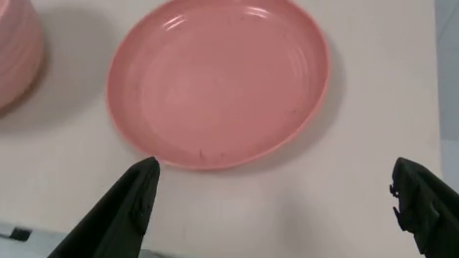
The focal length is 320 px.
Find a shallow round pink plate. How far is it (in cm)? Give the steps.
Location: (220, 72)
Edge pixels: (108, 84), (326, 84)
Apparent size = 326 - 108 = 218 px
Physical size ≈ 16.7 cm
Distance from the camera = focal length * physical size / apparent size = 320 * 16.7 / 218 = 24.5 cm
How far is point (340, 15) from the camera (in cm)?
26.6
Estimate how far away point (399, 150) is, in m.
0.21
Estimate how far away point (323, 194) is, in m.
0.21
